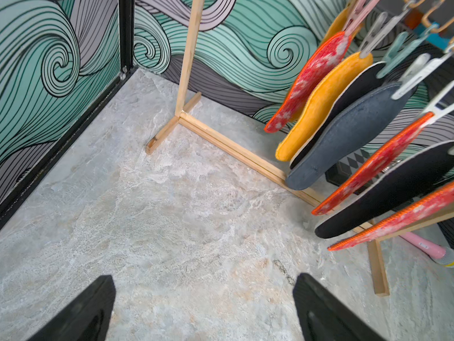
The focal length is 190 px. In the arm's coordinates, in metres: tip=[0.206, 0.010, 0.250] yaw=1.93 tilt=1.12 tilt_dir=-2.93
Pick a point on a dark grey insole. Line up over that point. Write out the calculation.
Dark grey insole: pixel (369, 114)
Where the gripper would land: (154, 308)
Offset right in the picture ≈ 0.282 m
Offset up in the picture ≈ 0.236 m
Picture right, in the arm's axes = (cos(yaw), sin(yaw)) = (cos(1.93), sin(1.93)) = (-0.352, 0.936)
Picture up, in the arm's axes = (-sin(yaw), cos(yaw)) = (-0.936, -0.352)
Move = offset right × picture right + offset up × picture up = 0.282 × (-0.352, 0.936) + 0.236 × (-0.936, -0.352) = (-0.320, 0.181) m
Goal = tip + move = (0.206, 0.010) + (-0.320, 0.181) = (-0.114, 0.191) m
Distance to move = √((-0.320)² + 0.181²) = 0.368 m
Lined up before the move (within 0.02 m)? 0.368 ≥ 0.02, so no
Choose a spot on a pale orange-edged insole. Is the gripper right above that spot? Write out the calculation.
Pale orange-edged insole: pixel (328, 90)
Where the gripper would land: (154, 308)
Offset right in the picture ≈ 0.240 m
Offset up in the picture ≈ 0.299 m
Picture right, in the arm's axes = (cos(yaw), sin(yaw)) = (cos(1.93), sin(1.93)) = (-0.352, 0.936)
Picture up, in the arm's axes = (-sin(yaw), cos(yaw)) = (-0.936, -0.352)
Move = offset right × picture right + offset up × picture up = 0.240 × (-0.352, 0.936) + 0.299 × (-0.936, -0.352) = (-0.364, 0.119) m
Goal = tip + move = (0.206, 0.010) + (-0.364, 0.119) = (-0.158, 0.129) m
Distance to move = √((-0.364)² + 0.119²) = 0.383 m
Lined up (within 0.02 m)? 0.383 ≥ 0.02, so no
